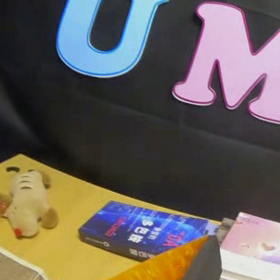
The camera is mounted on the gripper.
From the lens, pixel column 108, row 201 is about 78cm away.
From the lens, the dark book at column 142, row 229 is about 66cm away.
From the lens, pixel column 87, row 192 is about 88cm away.
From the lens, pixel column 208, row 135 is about 83cm away.
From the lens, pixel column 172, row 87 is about 83cm away.
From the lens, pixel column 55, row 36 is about 92cm away.
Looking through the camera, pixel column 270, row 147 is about 79cm away.
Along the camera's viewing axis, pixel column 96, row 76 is 90cm out.
